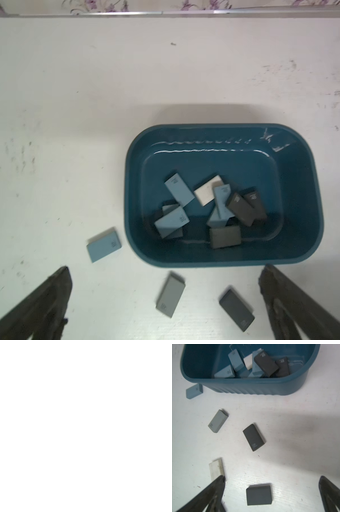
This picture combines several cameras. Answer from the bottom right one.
tool tip to the black eraser at <259, 495>, distance please
I need it in metres. A rough figure will do. Tell me briefly.
roughly 0.09 meters
